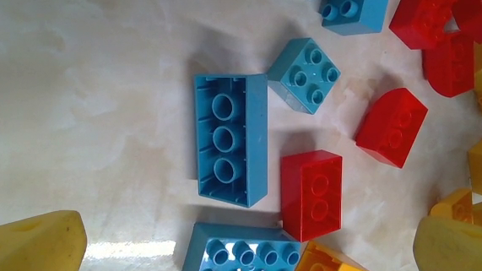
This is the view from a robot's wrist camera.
If the jaws kept going straight ahead, would they pass within 40 millimetres of the blue lego at (231, 260)?
[A] No [B] Yes
A
Find the left/right offset of the long blue brick at (231, 108) relative to the tips of the gripper. Use millimeters.
Left 9 millimetres.
Along the gripper's pointing direction, how far is the fingertip plane from the blue lego at (231, 260)?
[A] 55 millimetres [B] 28 millimetres [C] 15 millimetres
A
How far in front of the tool tip does the long blue brick at (231, 108) sit along the approach axis, ignoring sideways offset?
[A] 78 millimetres [B] 38 millimetres
A
